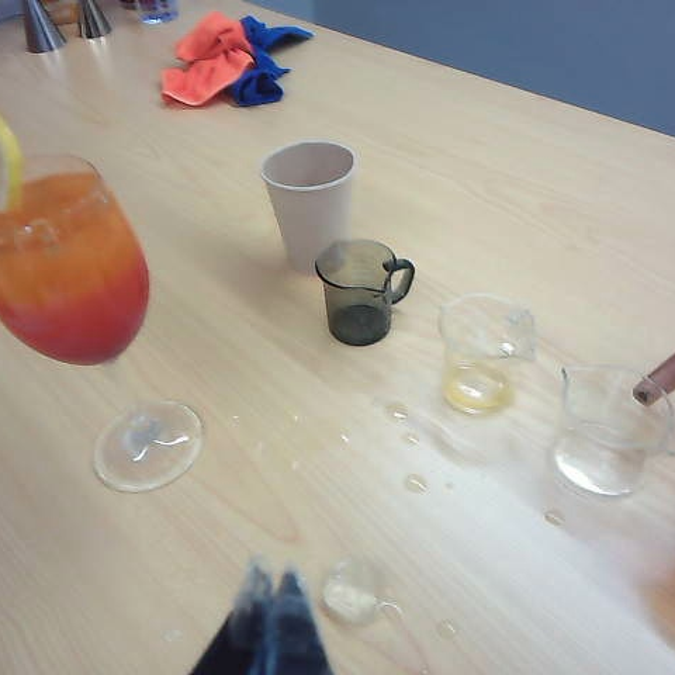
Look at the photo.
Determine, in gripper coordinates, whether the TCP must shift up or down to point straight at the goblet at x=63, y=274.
down

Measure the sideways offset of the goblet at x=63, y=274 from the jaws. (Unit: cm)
11.9 cm left

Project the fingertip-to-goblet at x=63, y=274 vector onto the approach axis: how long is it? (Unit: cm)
~19.8 cm

